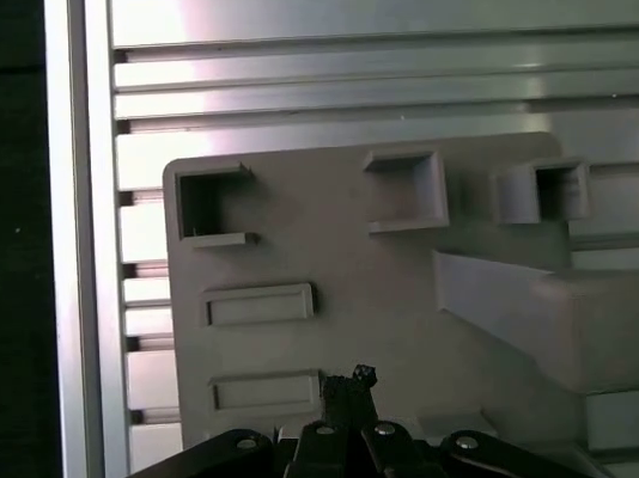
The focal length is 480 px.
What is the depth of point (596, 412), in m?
0.260
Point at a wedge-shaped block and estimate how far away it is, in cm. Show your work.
Position in the image: (558, 317)
Endpoints: (545, 374), (555, 273)
Apparent size = √((555 − 545)² + (374 − 273)²) = 101 px
Actual size ≈ 2.7 cm
Depth = focal length × actual size ÷ apparent size = 480 × 2.7 ÷ 101 = 12.8 cm
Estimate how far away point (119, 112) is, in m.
0.262
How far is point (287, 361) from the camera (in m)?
0.251
